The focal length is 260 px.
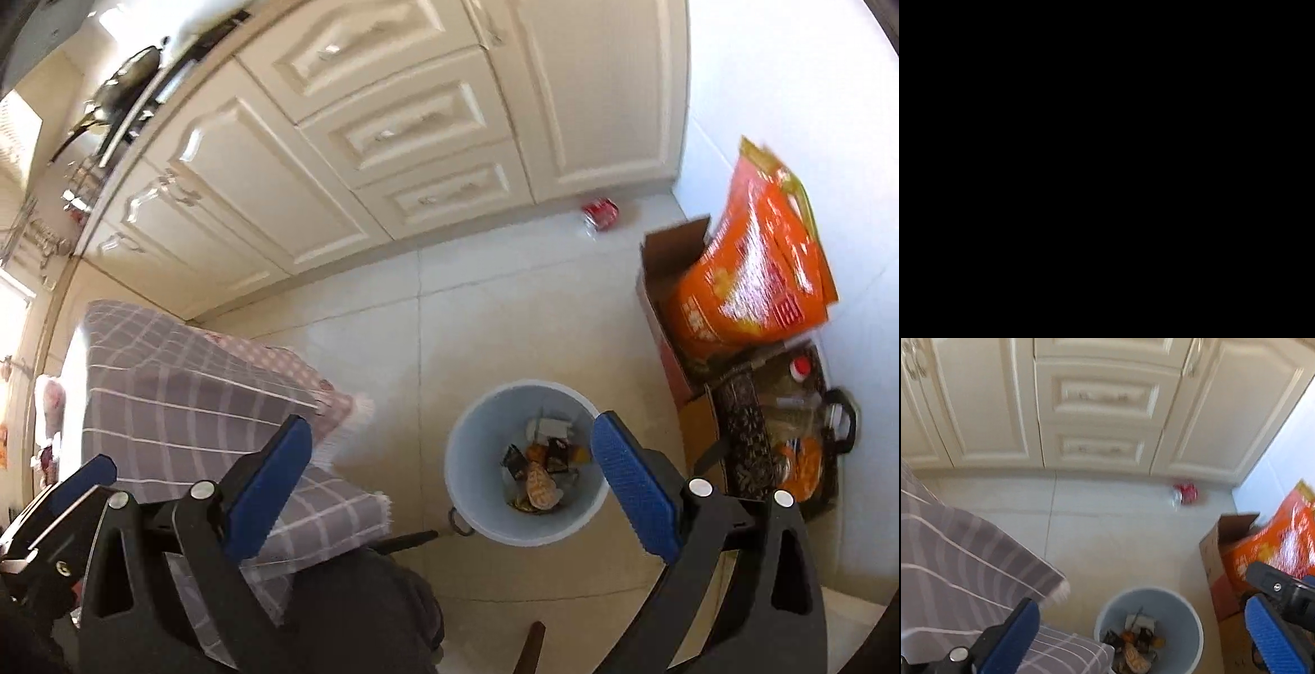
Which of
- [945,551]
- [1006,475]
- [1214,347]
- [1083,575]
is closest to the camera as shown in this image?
[945,551]

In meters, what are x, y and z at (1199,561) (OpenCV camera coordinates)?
(0.336, 0.204, 0.911)

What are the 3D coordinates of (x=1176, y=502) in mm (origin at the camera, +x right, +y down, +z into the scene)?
(281, -15, 1054)

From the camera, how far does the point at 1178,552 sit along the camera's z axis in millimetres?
928

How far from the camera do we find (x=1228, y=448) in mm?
875

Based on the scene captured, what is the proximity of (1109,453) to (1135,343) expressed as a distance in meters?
0.42

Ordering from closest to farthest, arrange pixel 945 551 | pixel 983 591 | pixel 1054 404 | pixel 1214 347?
pixel 945 551, pixel 983 591, pixel 1214 347, pixel 1054 404

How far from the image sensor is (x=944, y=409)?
72.5 cm

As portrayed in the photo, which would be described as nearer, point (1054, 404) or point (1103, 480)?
point (1054, 404)

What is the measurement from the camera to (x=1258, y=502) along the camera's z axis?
90.0 cm

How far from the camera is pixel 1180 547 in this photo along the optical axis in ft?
3.09

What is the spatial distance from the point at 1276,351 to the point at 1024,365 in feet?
2.30

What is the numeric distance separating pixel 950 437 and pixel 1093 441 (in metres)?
0.55

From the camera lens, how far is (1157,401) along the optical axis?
2.394 feet

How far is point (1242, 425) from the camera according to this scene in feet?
2.54

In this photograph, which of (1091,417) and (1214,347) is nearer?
(1214,347)

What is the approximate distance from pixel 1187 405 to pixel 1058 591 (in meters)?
0.64

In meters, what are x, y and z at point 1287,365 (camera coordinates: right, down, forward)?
(0.506, -0.431, 0.553)

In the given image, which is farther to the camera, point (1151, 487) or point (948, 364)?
point (1151, 487)

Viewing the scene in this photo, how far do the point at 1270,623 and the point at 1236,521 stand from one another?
85.1 cm

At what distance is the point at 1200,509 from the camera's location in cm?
104.7

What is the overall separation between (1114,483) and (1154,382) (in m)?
0.49

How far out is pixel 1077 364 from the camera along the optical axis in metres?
0.64
